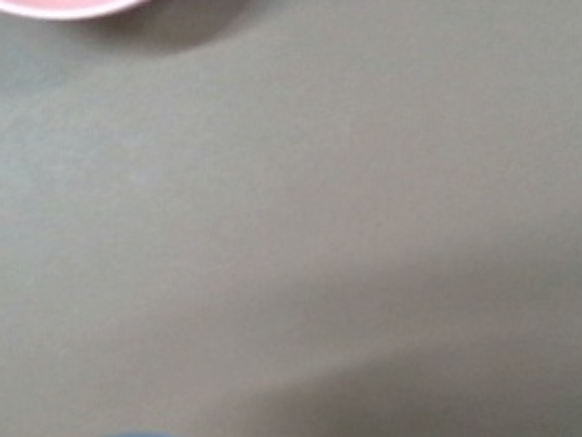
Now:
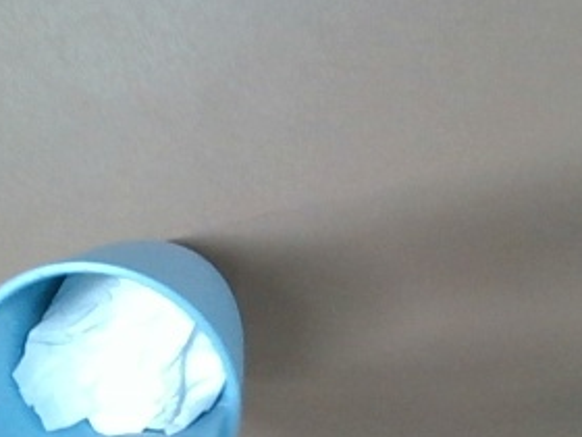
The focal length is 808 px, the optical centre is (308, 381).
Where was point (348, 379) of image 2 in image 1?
out of view
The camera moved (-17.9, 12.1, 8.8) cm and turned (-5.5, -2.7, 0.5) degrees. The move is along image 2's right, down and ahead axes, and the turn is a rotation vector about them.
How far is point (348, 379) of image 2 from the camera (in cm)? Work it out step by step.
In image 1: out of view, so can't triangulate
Depth by eye ≈ 32.8 cm
